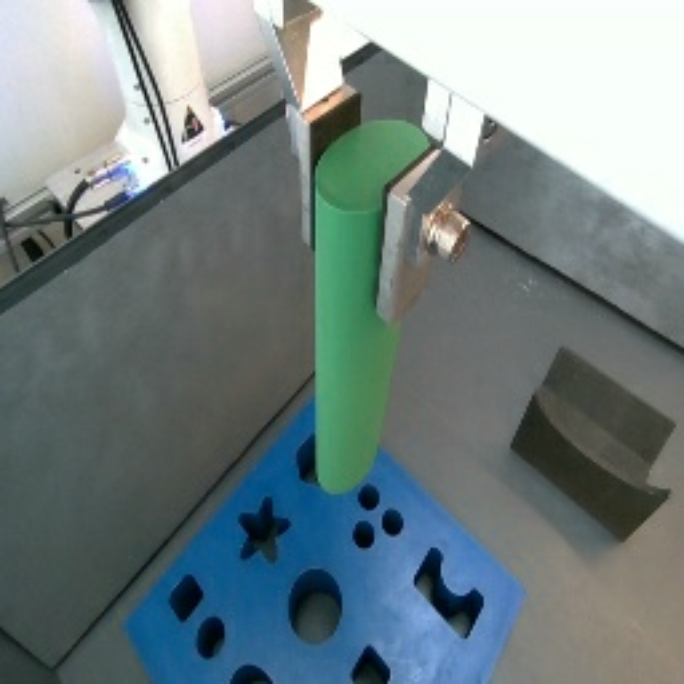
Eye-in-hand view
In camera coordinates, pixel [551, 599] has a depth of 37.6 cm.
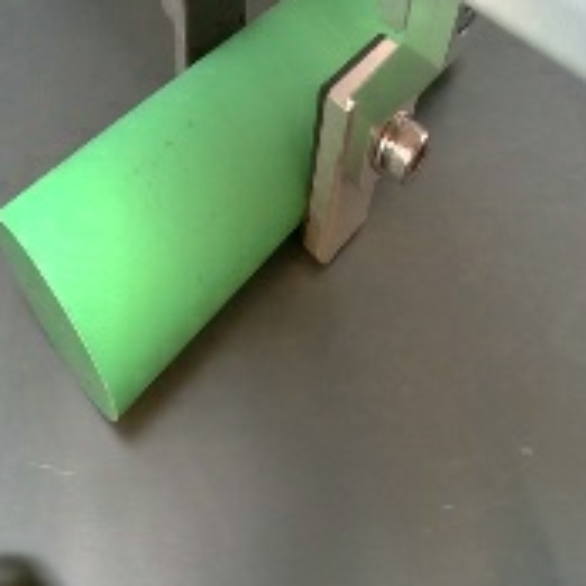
In camera coordinates, pixel [574, 483] has a depth of 12.3 cm.
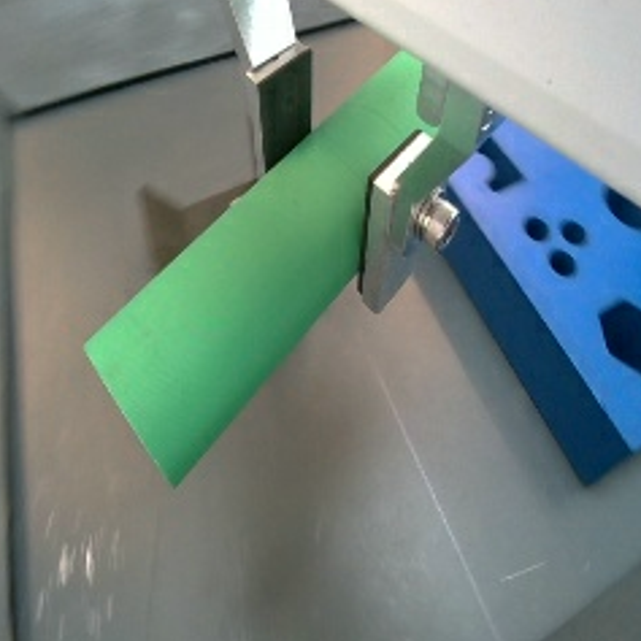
In camera coordinates, pixel [493, 544] has a depth of 26.3 cm.
